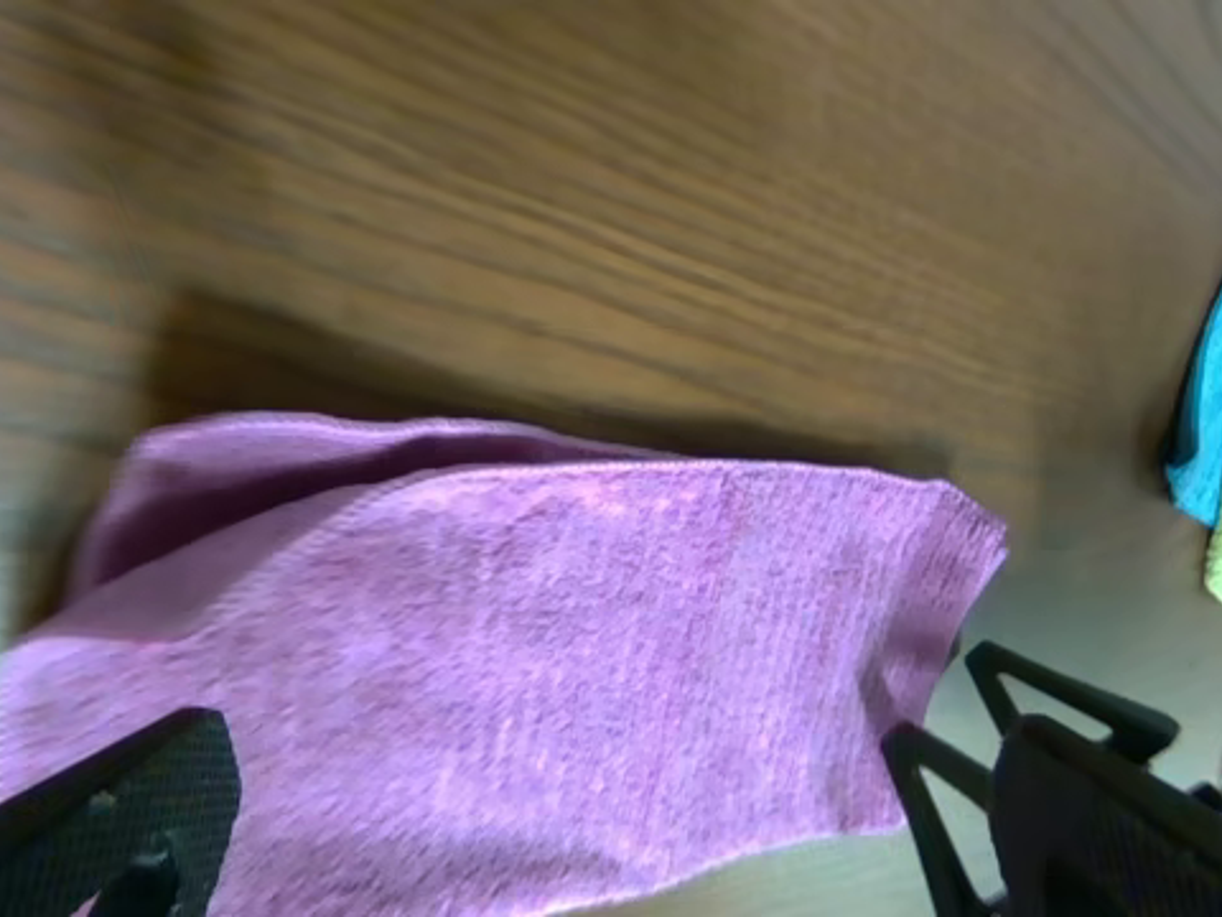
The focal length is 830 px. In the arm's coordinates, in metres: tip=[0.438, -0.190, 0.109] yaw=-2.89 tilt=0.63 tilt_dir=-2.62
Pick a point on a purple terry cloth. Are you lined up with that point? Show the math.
Purple terry cloth: at (561, 653)
Where the gripper would land if lowered straight down: (331, 507)
Error right in the image ≈ 0.059 m
Error up in the image ≈ -0.056 m
Image right, in the arm's axes = (cos(yaw), sin(yaw)) = (cos(-2.89), sin(-2.89)) = (-0.969, -0.249)
Image up, in the arm's axes = (-sin(yaw), cos(yaw)) = (0.249, -0.969)
Move = error right × image right + error up × image up = 0.059 × (-0.969, -0.249) + (-0.056) × (0.249, -0.969) = (-0.071, 0.040) m
New position = tip + move = (0.438, -0.190) + (-0.071, 0.040) = (0.367, -0.150) m
Length of the move = √((-0.071)² + 0.040²) = 0.081 m
Lined up (within 0.02 m)? 0.081 ≥ 0.02, so no
